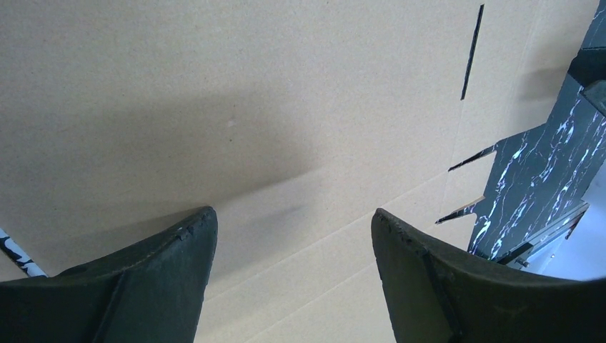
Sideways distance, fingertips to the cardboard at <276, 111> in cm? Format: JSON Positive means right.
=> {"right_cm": -0.7}
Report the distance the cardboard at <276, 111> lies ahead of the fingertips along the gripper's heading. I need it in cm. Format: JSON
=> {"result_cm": 3.1}
